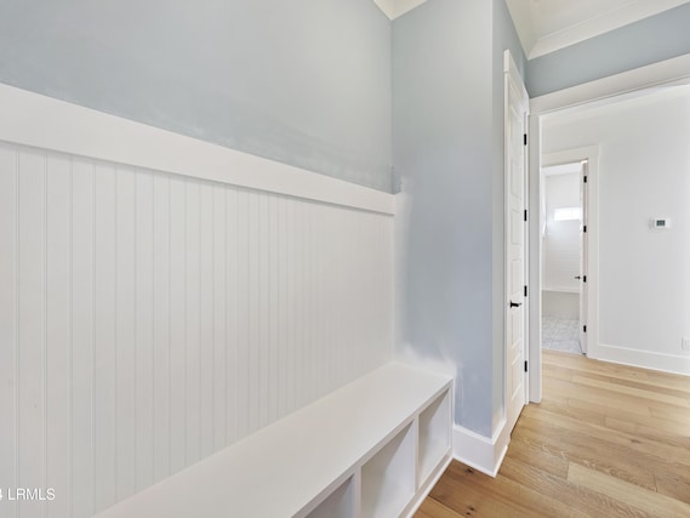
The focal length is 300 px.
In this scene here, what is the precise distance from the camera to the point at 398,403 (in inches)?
56.6

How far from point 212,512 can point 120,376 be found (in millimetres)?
464

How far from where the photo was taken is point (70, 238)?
793 millimetres

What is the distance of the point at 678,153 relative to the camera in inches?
112

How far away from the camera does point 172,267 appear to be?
3.21 feet

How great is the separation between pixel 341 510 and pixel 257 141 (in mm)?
1419

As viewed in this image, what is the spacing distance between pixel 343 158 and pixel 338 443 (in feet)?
4.33

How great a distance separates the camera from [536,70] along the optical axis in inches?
89.0

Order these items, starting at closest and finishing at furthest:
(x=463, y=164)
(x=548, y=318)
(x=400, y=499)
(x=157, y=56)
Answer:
(x=157, y=56)
(x=400, y=499)
(x=463, y=164)
(x=548, y=318)

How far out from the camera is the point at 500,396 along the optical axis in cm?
168

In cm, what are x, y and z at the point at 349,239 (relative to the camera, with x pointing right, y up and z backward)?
(3, 11, -165)

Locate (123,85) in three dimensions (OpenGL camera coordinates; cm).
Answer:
(-64, 50, -89)

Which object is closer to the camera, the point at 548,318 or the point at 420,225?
the point at 420,225

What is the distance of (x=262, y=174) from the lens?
47.8 inches

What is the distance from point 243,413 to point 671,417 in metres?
2.79

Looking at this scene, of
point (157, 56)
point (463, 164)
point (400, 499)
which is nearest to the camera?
point (157, 56)

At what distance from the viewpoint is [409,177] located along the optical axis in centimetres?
185

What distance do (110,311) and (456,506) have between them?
159 cm

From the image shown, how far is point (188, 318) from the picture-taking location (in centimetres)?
102

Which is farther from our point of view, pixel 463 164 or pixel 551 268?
pixel 551 268

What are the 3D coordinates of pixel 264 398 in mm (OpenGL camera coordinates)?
(-326, -570, -1245)

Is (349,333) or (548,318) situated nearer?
(349,333)

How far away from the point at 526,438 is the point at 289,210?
1950mm
